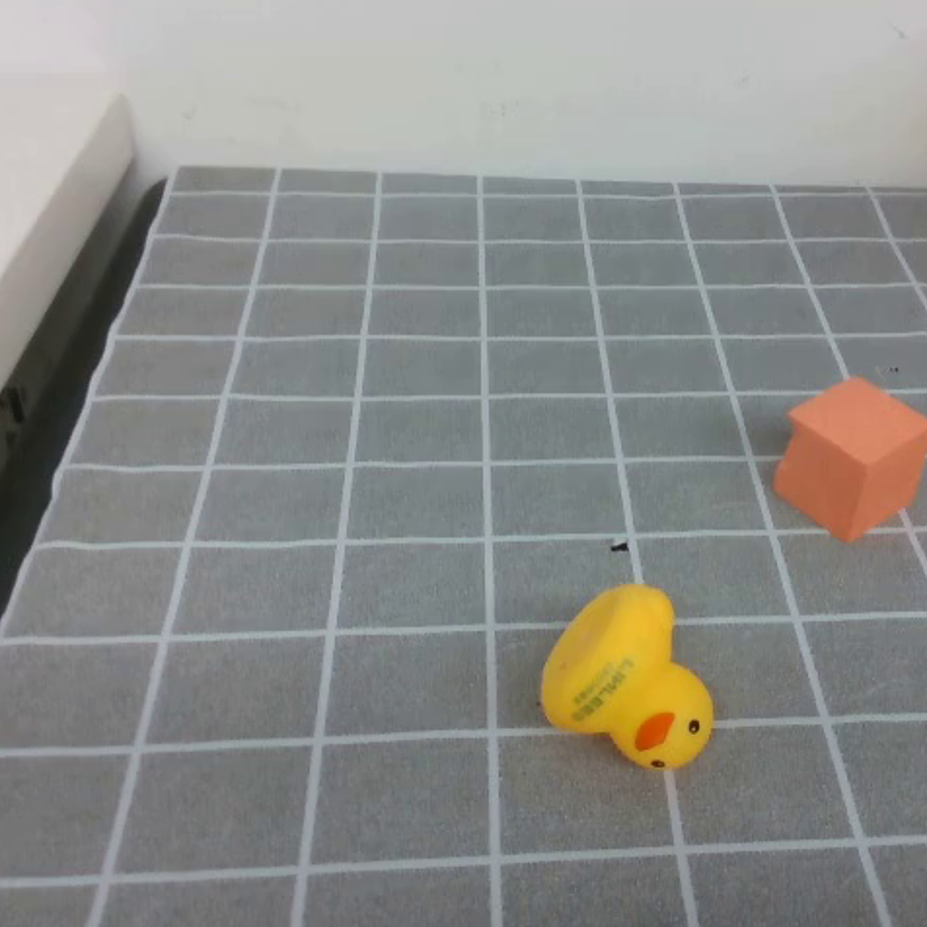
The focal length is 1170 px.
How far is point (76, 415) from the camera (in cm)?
46.1
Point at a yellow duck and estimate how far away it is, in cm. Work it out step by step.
Position in the image: (612, 682)
Edge pixels: (562, 637), (711, 705)
Span in the image = √((711 − 562)² + (705 − 637)²) = 164 px
True span ≈ 4.8 cm
Distance = focal length × true span ÷ span in the image = 1170 × 4.8 ÷ 164 = 34.2 cm
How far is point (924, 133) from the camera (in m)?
0.63
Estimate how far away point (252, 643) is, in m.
0.37
